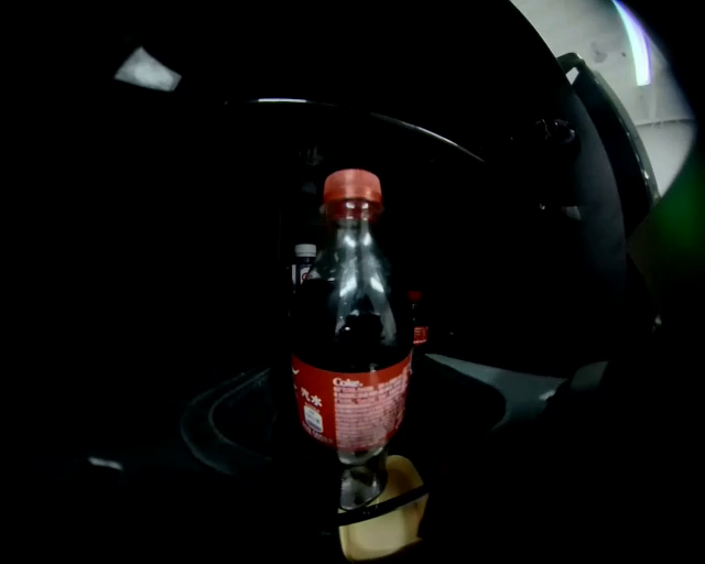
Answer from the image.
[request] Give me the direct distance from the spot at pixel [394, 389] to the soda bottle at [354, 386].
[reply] roughly 0.020 meters
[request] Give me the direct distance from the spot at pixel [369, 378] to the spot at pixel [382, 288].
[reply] roughly 0.034 meters
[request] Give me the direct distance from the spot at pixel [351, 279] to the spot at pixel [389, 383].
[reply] roughly 0.044 meters
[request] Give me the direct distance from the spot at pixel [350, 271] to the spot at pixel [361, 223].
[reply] roughly 0.024 meters
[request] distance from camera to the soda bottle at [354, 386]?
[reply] I'd say 0.054 meters.
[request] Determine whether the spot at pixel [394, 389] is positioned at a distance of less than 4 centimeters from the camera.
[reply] No.
